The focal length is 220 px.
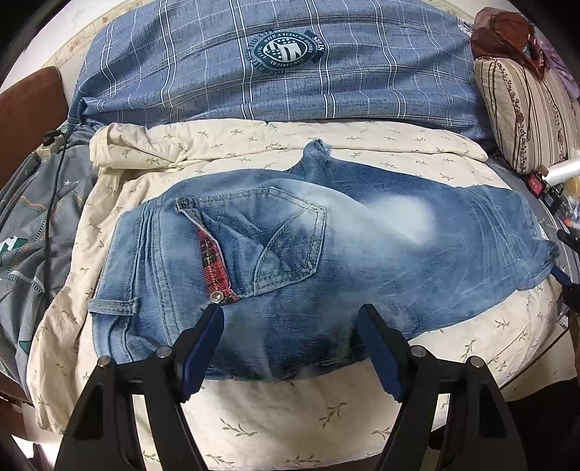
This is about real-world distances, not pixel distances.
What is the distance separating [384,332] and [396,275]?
0.358 feet

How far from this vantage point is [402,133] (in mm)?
353

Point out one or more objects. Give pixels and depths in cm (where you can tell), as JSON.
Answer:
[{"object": "striped floral pillow", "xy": [526, 116]}, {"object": "blue plaid quilt", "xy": [276, 62], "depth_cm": 30.6}, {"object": "grey patterned blanket", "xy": [33, 225]}, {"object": "black cable", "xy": [54, 188]}, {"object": "cream leaf-print sheet", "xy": [290, 428], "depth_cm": 12.4}]

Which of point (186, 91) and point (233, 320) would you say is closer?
point (233, 320)

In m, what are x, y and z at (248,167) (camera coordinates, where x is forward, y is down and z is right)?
(0.312, -0.122, -0.061)

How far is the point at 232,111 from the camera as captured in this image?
14.21 inches

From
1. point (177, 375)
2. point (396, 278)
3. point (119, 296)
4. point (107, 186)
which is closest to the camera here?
point (177, 375)

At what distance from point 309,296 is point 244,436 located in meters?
0.12

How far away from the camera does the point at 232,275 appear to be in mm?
157

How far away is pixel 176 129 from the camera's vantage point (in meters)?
0.35

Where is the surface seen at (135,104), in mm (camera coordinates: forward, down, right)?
(282, -278, -295)

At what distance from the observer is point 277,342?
12.8 centimetres

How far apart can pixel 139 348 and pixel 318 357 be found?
118 millimetres

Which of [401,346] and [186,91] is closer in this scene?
[401,346]

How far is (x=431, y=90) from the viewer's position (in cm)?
33.6

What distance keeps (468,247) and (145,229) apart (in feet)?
1.07

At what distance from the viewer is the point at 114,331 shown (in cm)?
11.3

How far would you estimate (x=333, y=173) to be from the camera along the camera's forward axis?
241 mm
